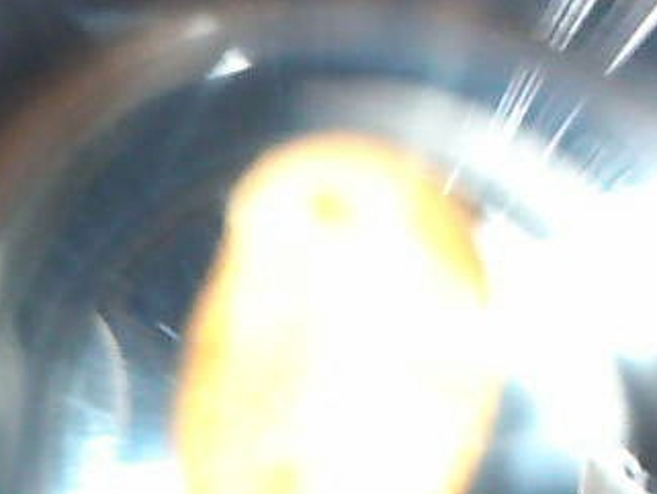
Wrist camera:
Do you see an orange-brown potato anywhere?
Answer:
Yes
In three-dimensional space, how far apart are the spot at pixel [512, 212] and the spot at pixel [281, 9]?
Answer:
6.9 cm
